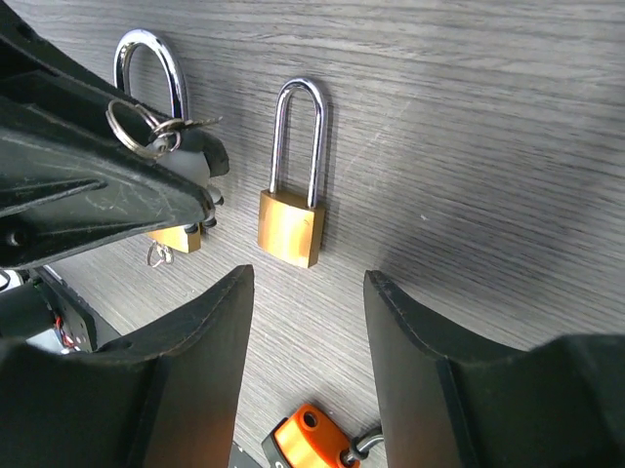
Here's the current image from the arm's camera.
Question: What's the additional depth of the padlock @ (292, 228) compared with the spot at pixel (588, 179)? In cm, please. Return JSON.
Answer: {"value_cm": 5.7}

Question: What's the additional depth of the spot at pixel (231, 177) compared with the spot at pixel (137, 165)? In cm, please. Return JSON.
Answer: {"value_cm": 6.2}

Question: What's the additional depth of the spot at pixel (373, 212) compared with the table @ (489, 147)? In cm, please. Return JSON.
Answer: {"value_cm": 3.2}

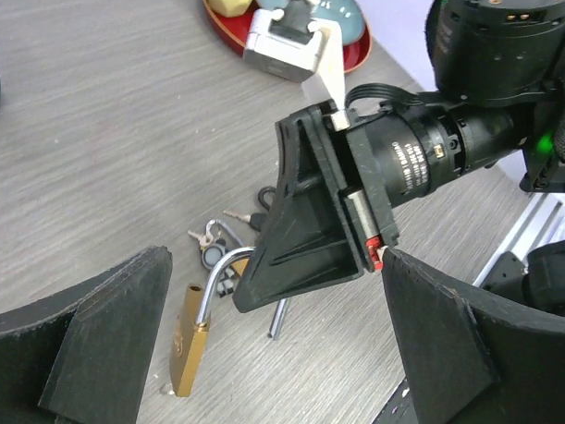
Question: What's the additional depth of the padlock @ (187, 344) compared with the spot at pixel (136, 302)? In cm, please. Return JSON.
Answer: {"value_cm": 11.8}

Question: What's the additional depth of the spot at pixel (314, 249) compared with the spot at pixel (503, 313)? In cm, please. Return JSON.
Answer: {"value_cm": 13.2}

